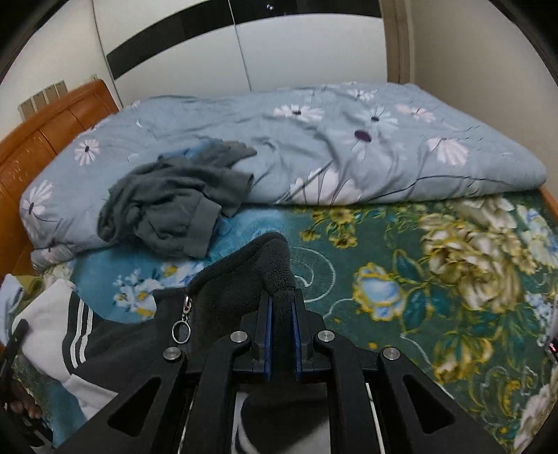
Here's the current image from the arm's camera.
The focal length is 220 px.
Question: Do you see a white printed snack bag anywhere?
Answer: nope

